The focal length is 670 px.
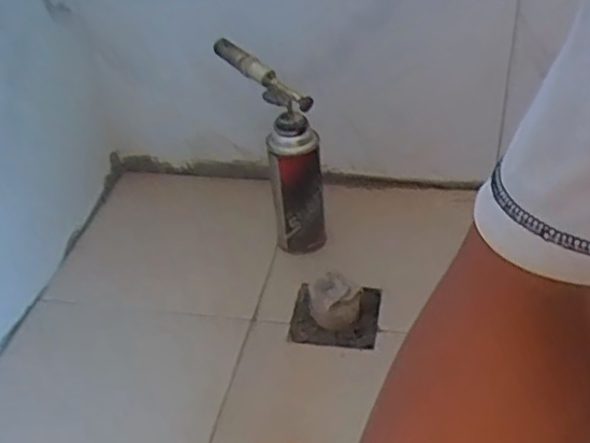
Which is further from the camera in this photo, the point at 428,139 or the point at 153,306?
the point at 428,139

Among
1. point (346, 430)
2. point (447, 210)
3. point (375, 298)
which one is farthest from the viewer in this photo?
point (447, 210)

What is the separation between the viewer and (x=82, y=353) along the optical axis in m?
0.767

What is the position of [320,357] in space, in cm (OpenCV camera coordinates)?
(2.9, 15.1, 74.0)

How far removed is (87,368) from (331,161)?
421 millimetres

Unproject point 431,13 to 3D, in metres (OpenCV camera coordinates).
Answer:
(0.171, -0.261, 0.829)

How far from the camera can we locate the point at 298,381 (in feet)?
2.334

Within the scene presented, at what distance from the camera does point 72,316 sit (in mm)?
802

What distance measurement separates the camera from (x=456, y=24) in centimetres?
85.1

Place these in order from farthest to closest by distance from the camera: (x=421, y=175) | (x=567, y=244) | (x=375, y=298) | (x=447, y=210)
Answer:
1. (x=421, y=175)
2. (x=447, y=210)
3. (x=375, y=298)
4. (x=567, y=244)

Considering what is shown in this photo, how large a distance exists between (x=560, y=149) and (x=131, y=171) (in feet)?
2.697

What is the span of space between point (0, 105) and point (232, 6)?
1.502 ft

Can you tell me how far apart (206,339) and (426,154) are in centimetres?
43.2

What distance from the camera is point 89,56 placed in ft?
3.211

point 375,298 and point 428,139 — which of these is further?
point 428,139

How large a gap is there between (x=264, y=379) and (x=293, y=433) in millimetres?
72

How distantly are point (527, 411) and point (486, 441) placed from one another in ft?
0.067

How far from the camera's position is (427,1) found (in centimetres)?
81.4

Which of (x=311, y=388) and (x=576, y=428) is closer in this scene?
(x=576, y=428)

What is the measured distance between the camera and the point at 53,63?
1.004 meters

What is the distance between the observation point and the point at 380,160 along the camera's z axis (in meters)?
0.972

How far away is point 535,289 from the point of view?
269 mm

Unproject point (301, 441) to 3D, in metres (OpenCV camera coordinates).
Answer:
(0.007, 0.216, 0.654)
